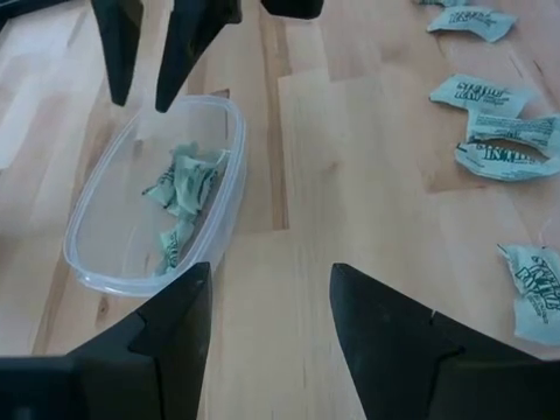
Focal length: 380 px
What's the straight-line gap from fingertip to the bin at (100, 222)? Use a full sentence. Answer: The separation between the fingertips and the bin at (100, 222) measures 0.220 metres.
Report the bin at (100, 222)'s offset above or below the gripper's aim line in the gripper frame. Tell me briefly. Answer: It's 0.052 metres down in the gripper's frame.
